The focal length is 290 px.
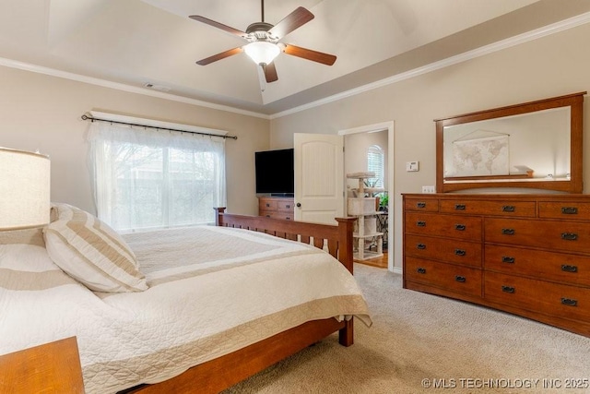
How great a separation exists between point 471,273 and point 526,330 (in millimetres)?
599

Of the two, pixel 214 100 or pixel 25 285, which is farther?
pixel 214 100

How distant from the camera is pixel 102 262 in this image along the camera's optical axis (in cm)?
125

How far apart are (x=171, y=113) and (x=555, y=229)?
15.5 feet

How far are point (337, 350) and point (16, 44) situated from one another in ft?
13.5

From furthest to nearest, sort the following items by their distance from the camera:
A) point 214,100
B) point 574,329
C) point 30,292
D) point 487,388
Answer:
point 214,100
point 574,329
point 487,388
point 30,292

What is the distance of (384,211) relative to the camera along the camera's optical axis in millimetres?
5699

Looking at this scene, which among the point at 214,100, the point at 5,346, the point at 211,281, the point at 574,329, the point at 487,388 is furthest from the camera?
the point at 214,100

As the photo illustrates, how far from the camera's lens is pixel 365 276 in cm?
372

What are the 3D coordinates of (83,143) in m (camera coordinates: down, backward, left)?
(-0.68, -3.66, 2.69)

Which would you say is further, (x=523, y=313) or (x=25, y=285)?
(x=523, y=313)

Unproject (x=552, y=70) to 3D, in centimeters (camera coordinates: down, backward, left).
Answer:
(-116, -264, -236)

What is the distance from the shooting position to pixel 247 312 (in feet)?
4.70

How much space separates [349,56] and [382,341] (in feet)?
9.96

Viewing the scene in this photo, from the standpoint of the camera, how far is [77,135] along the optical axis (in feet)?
11.9

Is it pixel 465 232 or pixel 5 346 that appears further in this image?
pixel 465 232

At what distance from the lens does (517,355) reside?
6.36ft

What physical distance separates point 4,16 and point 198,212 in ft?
9.74

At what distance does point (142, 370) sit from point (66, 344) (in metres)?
0.42

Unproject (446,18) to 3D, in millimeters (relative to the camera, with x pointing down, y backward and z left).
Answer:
(-1632, -2639, -1391)

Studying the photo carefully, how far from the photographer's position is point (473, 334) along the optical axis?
223 centimetres

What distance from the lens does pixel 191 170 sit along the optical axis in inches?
179

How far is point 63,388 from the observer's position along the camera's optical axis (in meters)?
0.62
